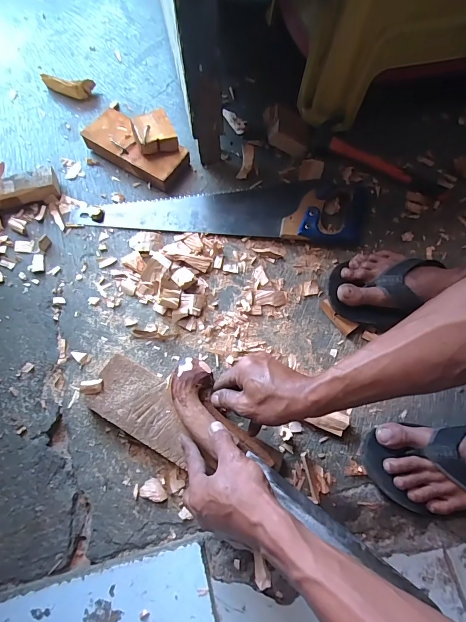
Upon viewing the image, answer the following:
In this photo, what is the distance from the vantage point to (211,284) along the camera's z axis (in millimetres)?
560

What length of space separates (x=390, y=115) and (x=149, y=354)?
60.6cm

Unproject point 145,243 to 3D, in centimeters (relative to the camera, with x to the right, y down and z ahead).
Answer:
(-14.1, -10.8, 56.5)

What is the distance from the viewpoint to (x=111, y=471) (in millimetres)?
474

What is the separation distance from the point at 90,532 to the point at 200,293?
35.8 cm

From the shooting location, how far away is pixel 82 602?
0.419 m

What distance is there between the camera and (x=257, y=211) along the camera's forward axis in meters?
0.592

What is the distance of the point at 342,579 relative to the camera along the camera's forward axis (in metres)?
0.266

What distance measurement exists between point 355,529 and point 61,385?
44.8 cm

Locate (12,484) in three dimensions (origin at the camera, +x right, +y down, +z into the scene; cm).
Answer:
(-29.5, 23.1, 47.0)

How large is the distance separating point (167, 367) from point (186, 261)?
0.169 meters

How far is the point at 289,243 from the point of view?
1.930 ft

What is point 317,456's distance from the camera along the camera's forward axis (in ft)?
1.609

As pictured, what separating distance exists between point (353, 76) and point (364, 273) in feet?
1.055

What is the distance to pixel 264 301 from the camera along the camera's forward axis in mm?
552

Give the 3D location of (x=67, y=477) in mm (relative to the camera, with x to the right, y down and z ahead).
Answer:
(-225, 226, 477)

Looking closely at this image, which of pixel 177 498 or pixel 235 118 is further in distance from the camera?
pixel 235 118

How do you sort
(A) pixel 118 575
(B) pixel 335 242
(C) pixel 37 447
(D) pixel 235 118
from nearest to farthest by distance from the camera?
(A) pixel 118 575 < (C) pixel 37 447 < (B) pixel 335 242 < (D) pixel 235 118

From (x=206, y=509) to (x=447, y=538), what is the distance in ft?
1.097

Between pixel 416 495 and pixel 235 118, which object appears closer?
pixel 416 495

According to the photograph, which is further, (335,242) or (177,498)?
(335,242)

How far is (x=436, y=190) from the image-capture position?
2.012 ft

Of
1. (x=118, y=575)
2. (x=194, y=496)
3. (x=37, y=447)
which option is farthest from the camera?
(x=37, y=447)
